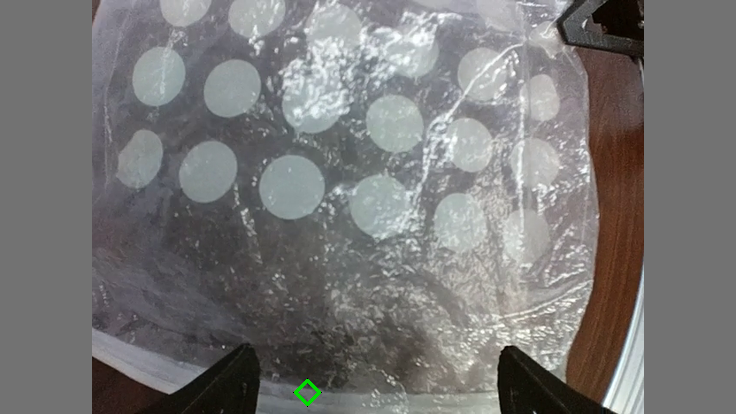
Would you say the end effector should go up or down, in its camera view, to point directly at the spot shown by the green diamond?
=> down
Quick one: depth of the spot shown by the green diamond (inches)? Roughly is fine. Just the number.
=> 4
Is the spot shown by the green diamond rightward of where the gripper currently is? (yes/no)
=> no
